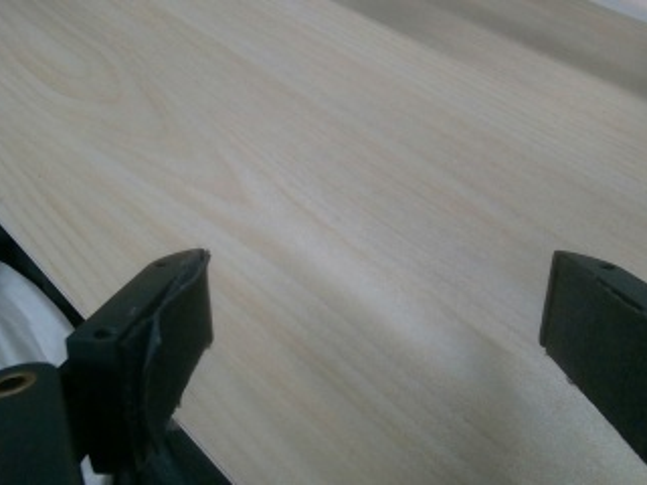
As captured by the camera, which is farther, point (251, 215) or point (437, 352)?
point (251, 215)

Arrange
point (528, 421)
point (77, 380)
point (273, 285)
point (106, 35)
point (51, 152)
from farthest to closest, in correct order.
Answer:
point (106, 35)
point (51, 152)
point (273, 285)
point (528, 421)
point (77, 380)

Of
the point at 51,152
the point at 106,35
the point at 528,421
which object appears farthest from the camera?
the point at 106,35

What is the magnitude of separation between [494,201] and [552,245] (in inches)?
0.87

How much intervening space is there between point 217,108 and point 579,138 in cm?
13.1

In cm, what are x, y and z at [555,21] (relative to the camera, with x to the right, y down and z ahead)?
(9.2, -8.8, 17.1)

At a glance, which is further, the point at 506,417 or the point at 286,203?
the point at 286,203

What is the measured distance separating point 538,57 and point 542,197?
0.204 ft

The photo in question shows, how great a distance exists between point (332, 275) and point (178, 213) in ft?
0.191

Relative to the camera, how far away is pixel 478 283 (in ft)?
0.421

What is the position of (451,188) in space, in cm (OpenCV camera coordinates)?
(4.2, -1.8, 14.3)

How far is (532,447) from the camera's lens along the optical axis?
0.108 m

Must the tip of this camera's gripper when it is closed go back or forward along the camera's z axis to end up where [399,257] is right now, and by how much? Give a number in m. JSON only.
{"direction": "forward", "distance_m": 0.023}

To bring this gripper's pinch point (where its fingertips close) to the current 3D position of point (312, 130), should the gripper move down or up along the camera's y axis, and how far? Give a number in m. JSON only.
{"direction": "up", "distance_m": 0.047}

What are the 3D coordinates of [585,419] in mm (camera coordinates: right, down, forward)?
(67, 45, 110)

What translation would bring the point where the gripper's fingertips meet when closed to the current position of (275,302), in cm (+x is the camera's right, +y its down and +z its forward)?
(-2.6, 1.2, 2.1)

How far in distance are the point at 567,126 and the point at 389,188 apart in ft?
0.217

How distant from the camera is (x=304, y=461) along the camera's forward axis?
0.114 metres

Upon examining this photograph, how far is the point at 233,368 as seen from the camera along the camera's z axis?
0.414 ft

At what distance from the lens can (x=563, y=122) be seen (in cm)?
15.0

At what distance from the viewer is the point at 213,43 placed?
0.617 ft

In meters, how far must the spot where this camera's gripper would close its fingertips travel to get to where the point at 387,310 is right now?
0.022

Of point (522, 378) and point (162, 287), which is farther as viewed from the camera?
point (522, 378)

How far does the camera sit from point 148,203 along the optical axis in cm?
15.5

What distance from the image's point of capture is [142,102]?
0.178 metres

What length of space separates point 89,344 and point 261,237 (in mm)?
85

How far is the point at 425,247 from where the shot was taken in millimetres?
135
